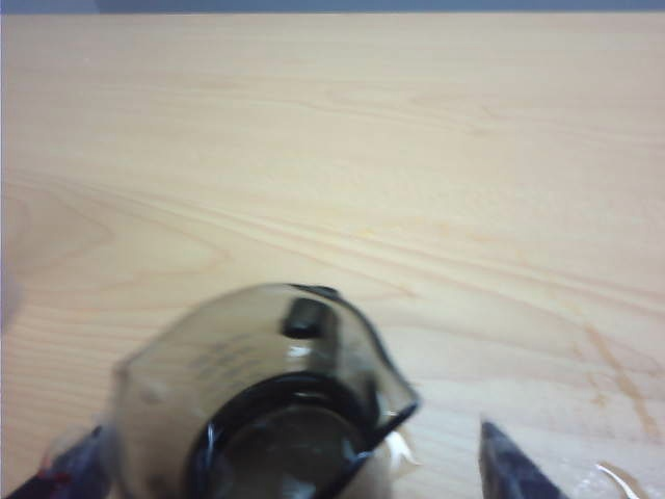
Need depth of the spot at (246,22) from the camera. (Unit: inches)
20.6
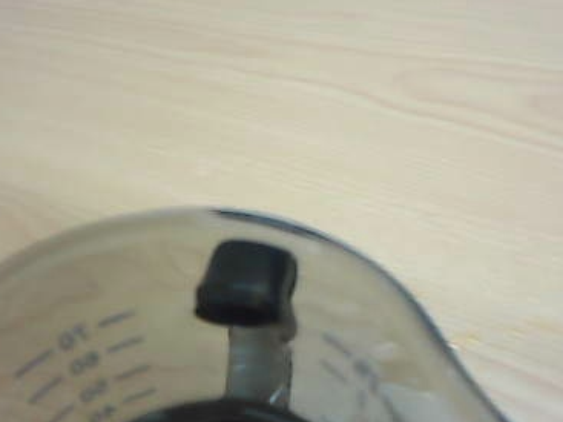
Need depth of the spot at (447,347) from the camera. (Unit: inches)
8.7
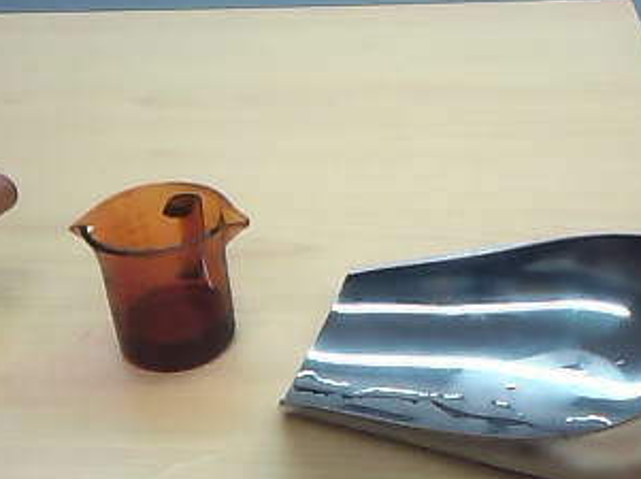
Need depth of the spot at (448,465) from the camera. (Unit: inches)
13.8
